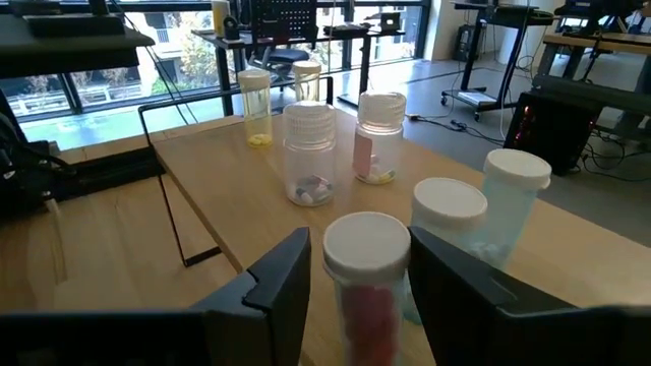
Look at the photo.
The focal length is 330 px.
**If I tell someone to run a cable straight from the camera to one object, which needs less cable, the medicine bottle near [380, 115] or the white cap near [367, 239]?**
The white cap.

**Moving straight at a fixed speed, which of the white cap near [367, 239] or the medicine bottle near [380, 115] would take the camera more seconds to touch?**
The medicine bottle.

